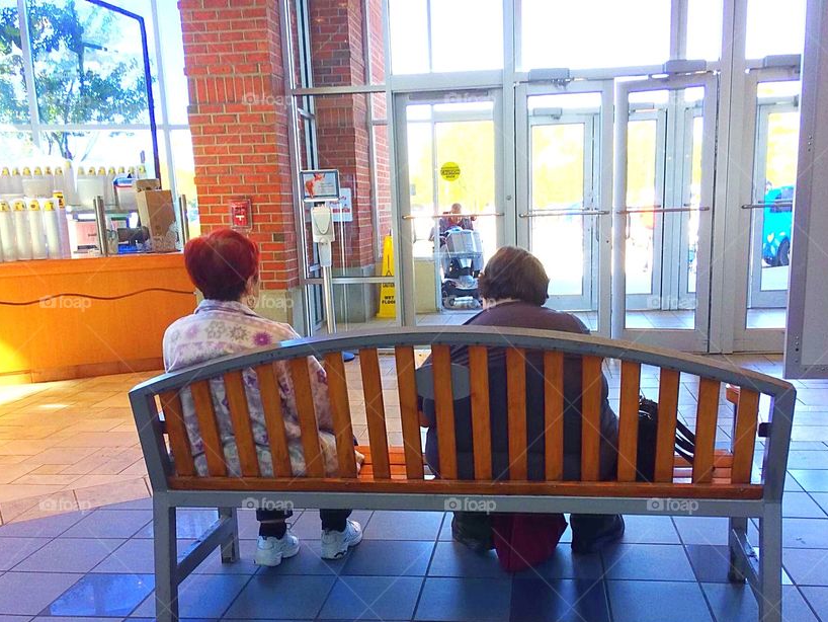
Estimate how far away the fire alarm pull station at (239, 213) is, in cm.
663.3
